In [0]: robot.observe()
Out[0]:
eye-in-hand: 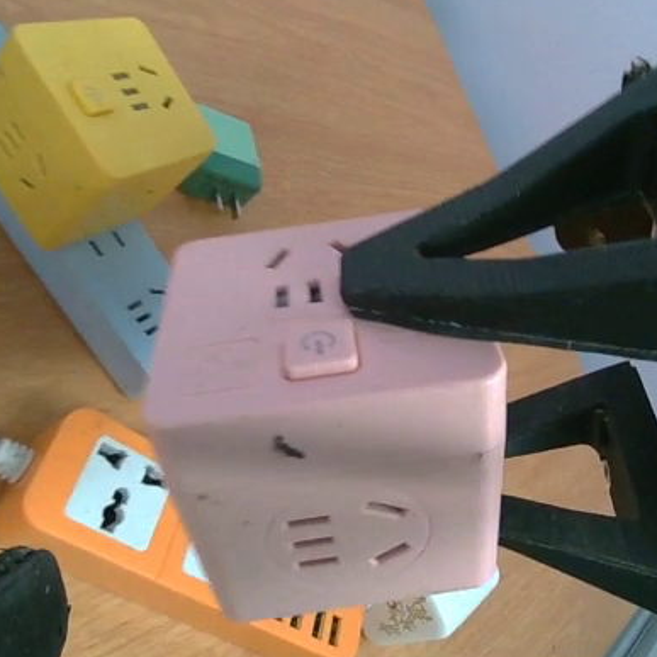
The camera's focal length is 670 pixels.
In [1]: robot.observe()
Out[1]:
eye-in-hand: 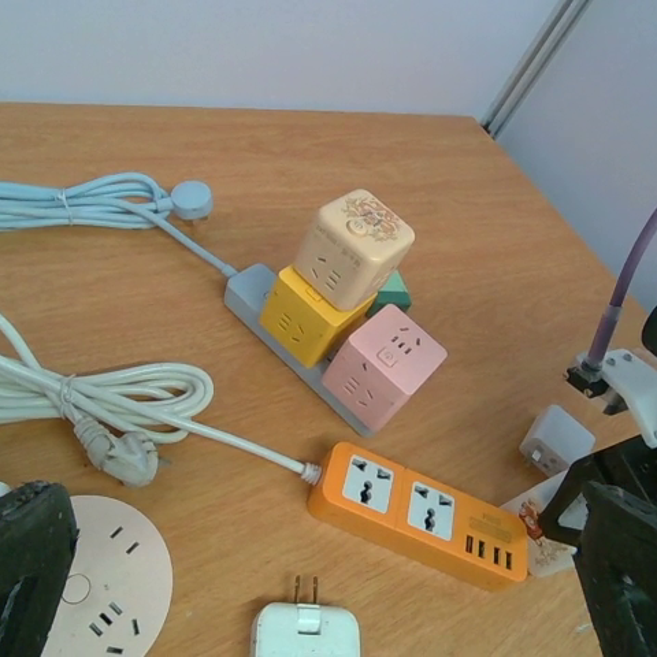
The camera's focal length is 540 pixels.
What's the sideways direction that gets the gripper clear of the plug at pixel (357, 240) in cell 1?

left

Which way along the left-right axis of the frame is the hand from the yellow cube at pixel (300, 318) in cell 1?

right

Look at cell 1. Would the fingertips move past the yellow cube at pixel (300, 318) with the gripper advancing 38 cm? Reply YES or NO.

YES

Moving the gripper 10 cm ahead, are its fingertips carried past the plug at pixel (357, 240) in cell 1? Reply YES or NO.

NO

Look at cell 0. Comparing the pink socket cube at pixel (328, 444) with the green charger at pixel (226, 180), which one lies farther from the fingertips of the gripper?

the green charger

